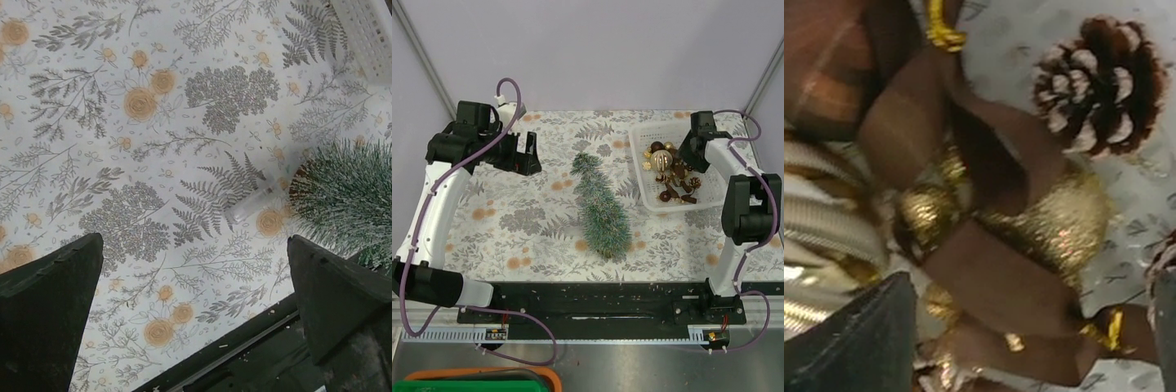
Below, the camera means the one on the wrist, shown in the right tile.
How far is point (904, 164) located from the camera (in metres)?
0.171

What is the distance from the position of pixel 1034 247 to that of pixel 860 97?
6.0 cm

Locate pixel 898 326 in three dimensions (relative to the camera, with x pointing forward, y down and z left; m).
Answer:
(0.130, 0.026, 0.016)

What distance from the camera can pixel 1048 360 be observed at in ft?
0.674

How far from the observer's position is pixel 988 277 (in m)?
0.176

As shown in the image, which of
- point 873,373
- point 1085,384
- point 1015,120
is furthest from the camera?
point 1085,384

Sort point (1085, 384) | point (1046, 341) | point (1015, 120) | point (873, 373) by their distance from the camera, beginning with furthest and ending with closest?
point (1085, 384), point (1046, 341), point (1015, 120), point (873, 373)

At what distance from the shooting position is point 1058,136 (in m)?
0.167

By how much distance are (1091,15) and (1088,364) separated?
0.350ft

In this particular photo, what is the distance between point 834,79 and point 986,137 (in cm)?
4.2

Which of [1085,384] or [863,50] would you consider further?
[1085,384]

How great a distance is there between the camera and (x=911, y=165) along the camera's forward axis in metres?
0.171

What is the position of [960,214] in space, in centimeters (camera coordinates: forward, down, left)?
(17.6, 0.5, 0.5)

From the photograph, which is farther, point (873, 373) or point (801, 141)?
point (801, 141)

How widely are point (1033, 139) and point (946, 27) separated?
35 millimetres

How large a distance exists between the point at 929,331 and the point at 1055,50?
0.333 feet

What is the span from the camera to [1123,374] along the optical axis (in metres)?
0.220

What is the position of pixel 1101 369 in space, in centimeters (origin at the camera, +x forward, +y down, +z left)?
(22.1, 6.0, -4.2)

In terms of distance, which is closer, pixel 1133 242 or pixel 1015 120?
pixel 1015 120

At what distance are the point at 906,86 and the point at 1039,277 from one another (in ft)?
0.200

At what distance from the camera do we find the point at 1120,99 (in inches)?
6.52

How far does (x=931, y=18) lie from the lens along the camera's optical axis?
16.1 centimetres

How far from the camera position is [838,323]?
0.112m
